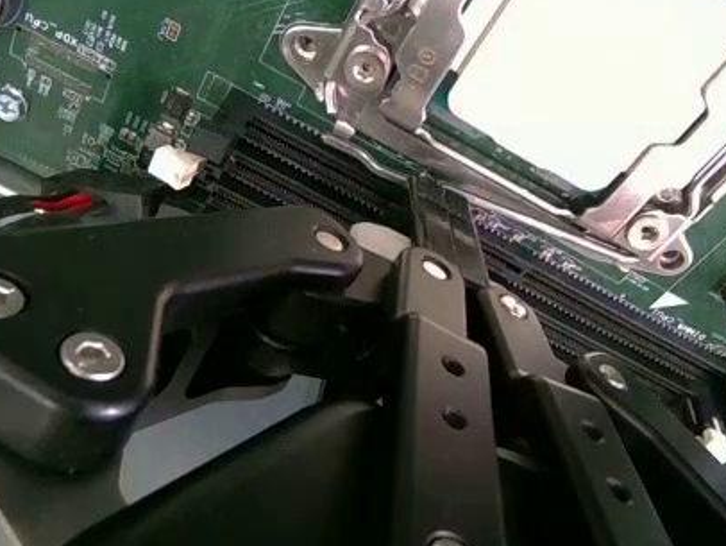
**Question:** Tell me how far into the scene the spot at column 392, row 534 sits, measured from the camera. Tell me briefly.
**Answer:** Close to 6.5 cm.

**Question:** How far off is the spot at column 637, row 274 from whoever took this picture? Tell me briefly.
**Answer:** Depth: 16.4 cm.

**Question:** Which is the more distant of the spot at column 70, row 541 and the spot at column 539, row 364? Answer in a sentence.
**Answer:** It would be the spot at column 539, row 364.

